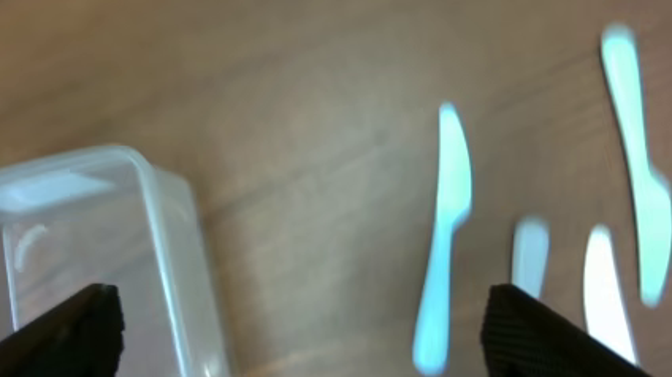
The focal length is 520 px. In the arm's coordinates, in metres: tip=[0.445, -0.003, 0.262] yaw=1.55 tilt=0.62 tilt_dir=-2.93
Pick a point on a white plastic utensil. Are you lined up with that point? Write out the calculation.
White plastic utensil: at (454, 190)
Where the gripper would land if lowered straight down: (357, 240)
Gap right in the image ~ 0.066 m
Gap up in the image ~ 0.034 m
Image right, in the arm's axes = (cos(yaw), sin(yaw)) = (cos(1.55), sin(1.55)) = (0.021, 1.000)
Image up, in the arm's axes = (-sin(yaw), cos(yaw)) = (-1.000, 0.021)
Move = gap right * image right + gap up * image up = 0.066 * (0.021, 1.000) + 0.034 * (-1.000, 0.021) = (-0.033, 0.067) m
New position = tip + move = (0.445, -0.003) + (-0.033, 0.067) = (0.412, 0.064) m
Distance to move = sqrt((-0.033)**2 + 0.067**2) = 0.075 m
Lined up (within 0.02 m)? 0.075 >= 0.02, so no
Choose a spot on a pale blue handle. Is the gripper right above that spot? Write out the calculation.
Pale blue handle: at (433, 311)
Where the gripper would land if lowered straight down: (357, 240)
Gap right in the image ~ 0.050 m
Gap up in the image ~ -0.045 m
Image right, in the arm's axes = (cos(yaw), sin(yaw)) = (cos(1.55), sin(1.55)) = (0.021, 1.000)
Image up, in the arm's axes = (-sin(yaw), cos(yaw)) = (-1.000, 0.021)
Move = gap right * image right + gap up * image up = 0.050 * (0.021, 1.000) + (-0.045) * (-1.000, 0.021) = (0.046, 0.049) m
New position = tip + move = (0.445, -0.003) + (0.046, 0.049) = (0.491, 0.046) m
Distance to move = sqrt(0.046**2 + 0.049**2) = 0.067 m
Lined up (within 0.02 m)? 0.067 >= 0.02, so no
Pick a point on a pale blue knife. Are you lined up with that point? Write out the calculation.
Pale blue knife: at (652, 189)
Where the gripper would land if lowered straight down: (357, 240)
Gap right in the image ~ 0.188 m
Gap up in the image ~ 0.035 m
Image right, in the arm's axes = (cos(yaw), sin(yaw)) = (cos(1.55), sin(1.55)) = (0.021, 1.000)
Image up, in the arm's axes = (-sin(yaw), cos(yaw)) = (-1.000, 0.021)
Move = gap right * image right + gap up * image up = 0.188 * (0.021, 1.000) + 0.035 * (-1.000, 0.021) = (-0.031, 0.189) m
New position = tip + move = (0.445, -0.003) + (-0.031, 0.189) = (0.414, 0.186) m
Distance to move = sqrt((-0.031)**2 + 0.189**2) = 0.192 m
Lined up (within 0.02 m)? 0.192 >= 0.02, so no
